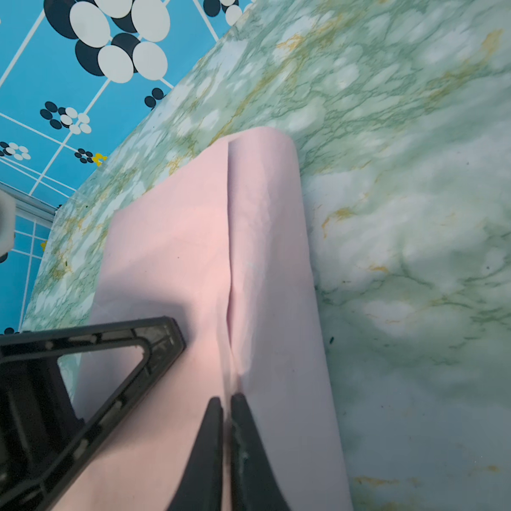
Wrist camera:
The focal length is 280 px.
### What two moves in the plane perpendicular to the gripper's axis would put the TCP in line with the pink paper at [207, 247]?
0.007 metres to the left; 0.028 metres up

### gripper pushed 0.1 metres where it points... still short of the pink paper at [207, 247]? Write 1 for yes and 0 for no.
0

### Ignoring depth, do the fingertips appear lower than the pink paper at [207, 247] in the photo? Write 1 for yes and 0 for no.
1

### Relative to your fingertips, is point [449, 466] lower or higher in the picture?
lower

